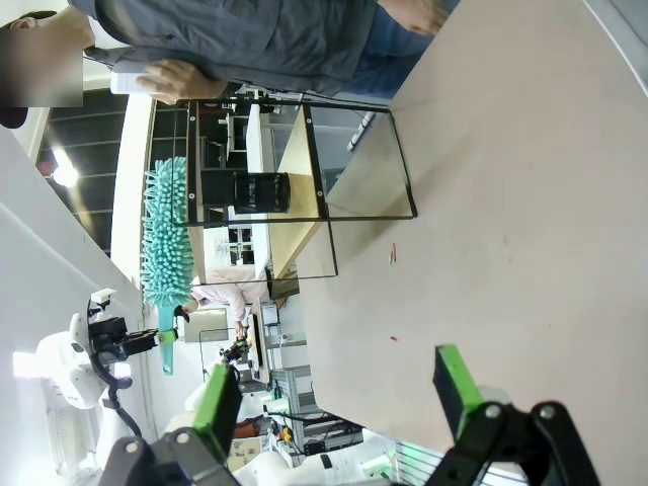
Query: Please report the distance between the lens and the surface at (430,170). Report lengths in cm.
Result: 51.2 cm
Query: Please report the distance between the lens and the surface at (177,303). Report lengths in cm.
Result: 63.1 cm
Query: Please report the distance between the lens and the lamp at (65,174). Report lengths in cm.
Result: 381.1 cm
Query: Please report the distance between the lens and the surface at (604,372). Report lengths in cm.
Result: 25.0 cm
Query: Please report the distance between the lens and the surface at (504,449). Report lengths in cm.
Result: 8.4 cm
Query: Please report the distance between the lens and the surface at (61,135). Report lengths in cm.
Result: 488.5 cm
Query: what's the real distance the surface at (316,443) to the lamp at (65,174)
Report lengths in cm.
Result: 431.8 cm
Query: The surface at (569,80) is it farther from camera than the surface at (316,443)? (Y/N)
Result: N
